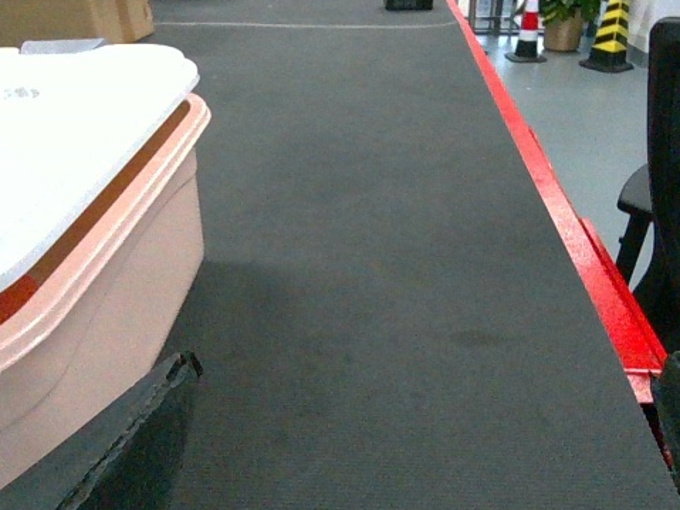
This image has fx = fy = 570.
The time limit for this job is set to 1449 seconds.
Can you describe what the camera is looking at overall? A wide dark grey surface with a red edge along its right side fills most of the view. A pale pink bin with a white lid sits on the left, and dark gripper parts show at the lower corners. Behind the surface there are striped cones, a potted plant and a grey floor.
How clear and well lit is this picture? The scene is evenly and fairly brightly lit, though the image looks a little soft and grainy.
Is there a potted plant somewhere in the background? Yes, near the top right.
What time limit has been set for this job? The time limit is set to 1449 seconds.
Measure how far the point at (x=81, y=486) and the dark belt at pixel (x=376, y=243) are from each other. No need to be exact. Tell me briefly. Close to 19 in.
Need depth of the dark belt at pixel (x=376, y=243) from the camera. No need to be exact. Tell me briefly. About 22 in from the camera.
